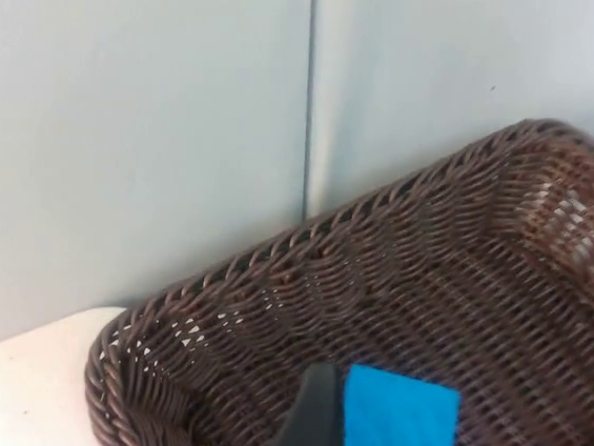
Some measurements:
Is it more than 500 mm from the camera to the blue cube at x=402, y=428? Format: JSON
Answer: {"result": false}
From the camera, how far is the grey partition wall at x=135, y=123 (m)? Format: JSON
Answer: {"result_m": 0.264}
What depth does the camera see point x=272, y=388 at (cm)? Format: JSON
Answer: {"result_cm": 34.1}
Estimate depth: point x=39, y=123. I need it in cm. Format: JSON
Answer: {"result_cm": 24.2}
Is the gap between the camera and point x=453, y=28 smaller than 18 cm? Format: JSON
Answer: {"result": false}
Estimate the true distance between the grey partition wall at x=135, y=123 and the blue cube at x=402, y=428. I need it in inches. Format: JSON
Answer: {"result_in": 6.7}
